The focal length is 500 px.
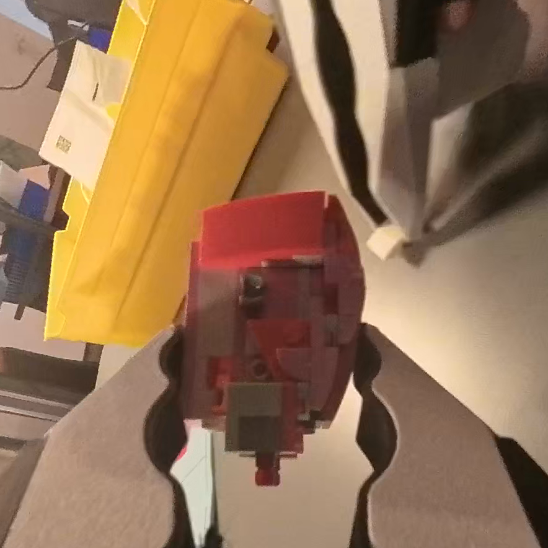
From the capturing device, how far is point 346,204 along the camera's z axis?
0.876 feet

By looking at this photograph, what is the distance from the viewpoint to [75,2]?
6.923 feet

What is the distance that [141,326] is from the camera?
45.9 cm

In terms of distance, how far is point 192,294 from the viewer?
5.16 inches

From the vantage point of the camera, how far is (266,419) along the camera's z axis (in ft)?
0.36

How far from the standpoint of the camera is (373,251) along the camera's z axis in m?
0.22

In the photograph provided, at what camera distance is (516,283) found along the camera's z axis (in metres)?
0.16
